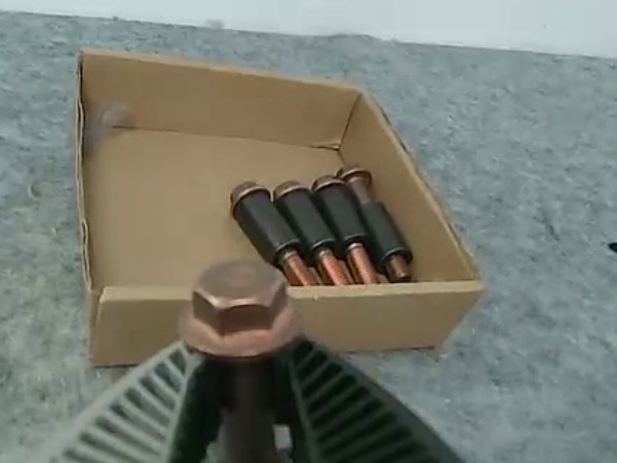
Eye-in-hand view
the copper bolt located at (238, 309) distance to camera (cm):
11.3
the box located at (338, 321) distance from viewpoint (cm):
32.6
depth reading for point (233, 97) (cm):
45.7
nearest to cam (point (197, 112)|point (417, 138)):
point (197, 112)
